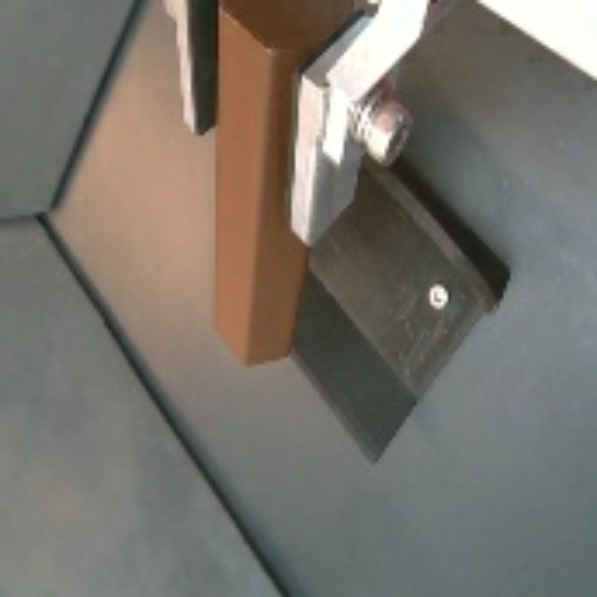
Give the 3D distance separating the spot at (289, 456) and the spot at (539, 570). (Unit: centimetres) Leave out the unit.
Answer: 15.6
Give the 3D distance separating the spot at (373, 310) and the spot at (352, 387). (Unit: centimetres) Leave out the unit.
Answer: 3.8
Give the 3D distance separating the spot at (81, 515) and the spot at (505, 522). (Unit: centimetres) Leave out the unit.
Answer: 28.1
